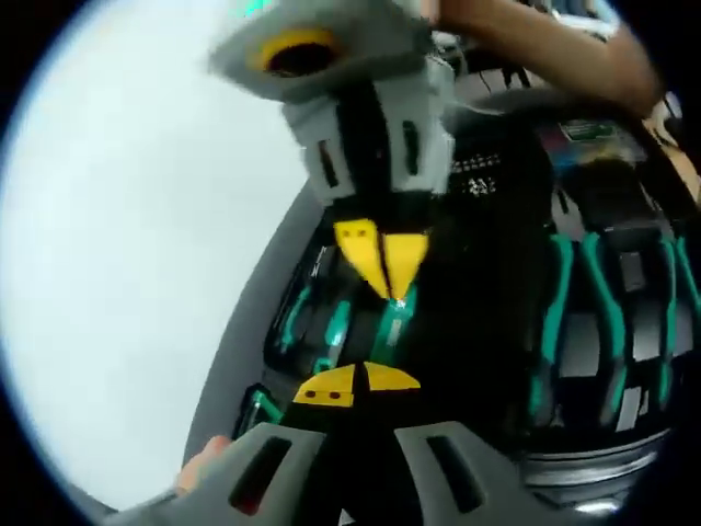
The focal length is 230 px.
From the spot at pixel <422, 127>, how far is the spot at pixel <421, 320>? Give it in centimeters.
It's about 10cm.
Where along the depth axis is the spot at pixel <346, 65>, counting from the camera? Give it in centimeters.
Its depth is about 7cm.
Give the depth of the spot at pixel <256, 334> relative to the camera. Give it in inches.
Approximately 11in.
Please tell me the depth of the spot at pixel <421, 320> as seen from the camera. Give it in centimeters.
I'd say 13cm.
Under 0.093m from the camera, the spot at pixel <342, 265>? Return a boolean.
false
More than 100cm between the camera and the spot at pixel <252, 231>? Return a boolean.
false
